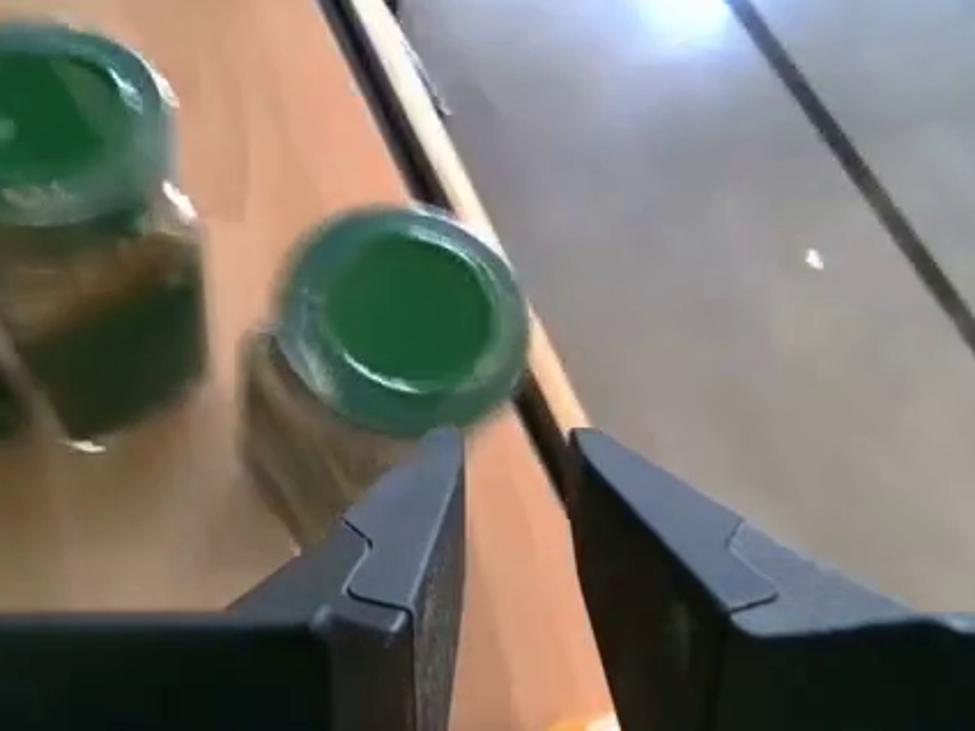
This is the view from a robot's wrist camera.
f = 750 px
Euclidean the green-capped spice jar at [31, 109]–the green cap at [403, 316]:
71 mm
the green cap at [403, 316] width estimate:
42 mm
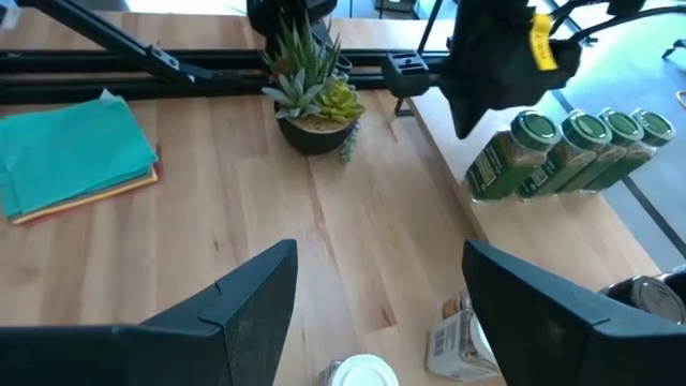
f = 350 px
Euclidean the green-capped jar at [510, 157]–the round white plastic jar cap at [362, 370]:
244 mm
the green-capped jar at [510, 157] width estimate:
52 mm
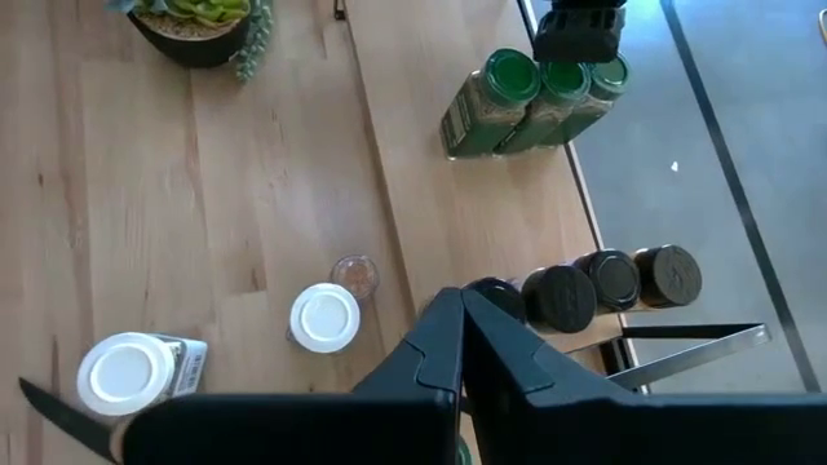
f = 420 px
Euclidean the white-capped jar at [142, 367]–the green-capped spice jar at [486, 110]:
280 mm
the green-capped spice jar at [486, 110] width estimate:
52 mm
